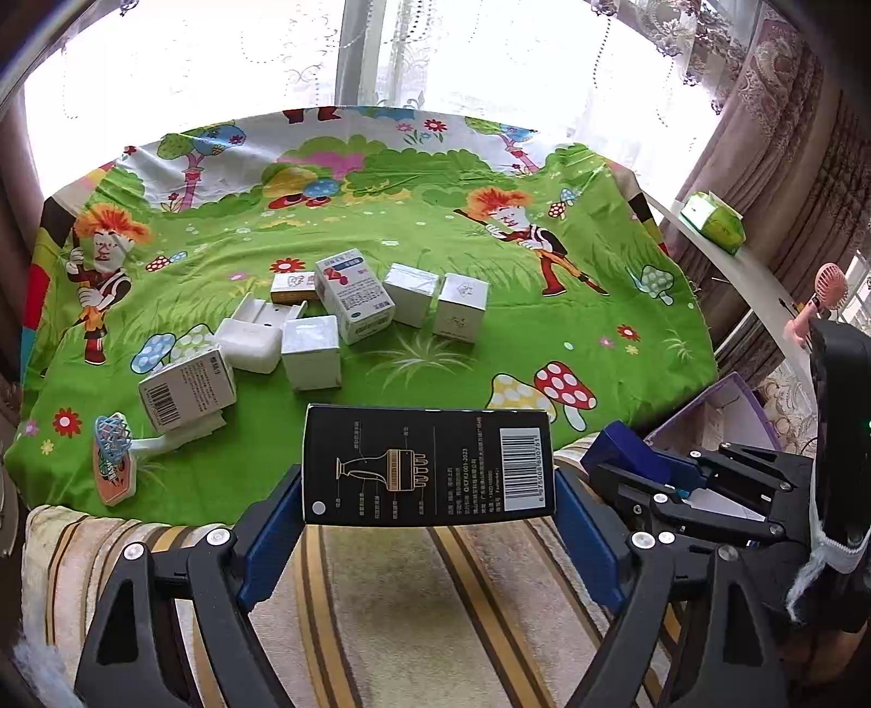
> Camera-wise, the black box at (430, 467) or the red-and-white medicine box at (354, 294), which is closer?
the black box
> Camera-wise, the striped cushion or the barcoded white carton, which is closer?
the striped cushion
> How far apart are the barcoded white carton at (188, 387) and the red-and-white medicine box at (354, 294) in real space, point to point?
0.144m
> how wide would u say the black box at (430, 467) is
0.037m
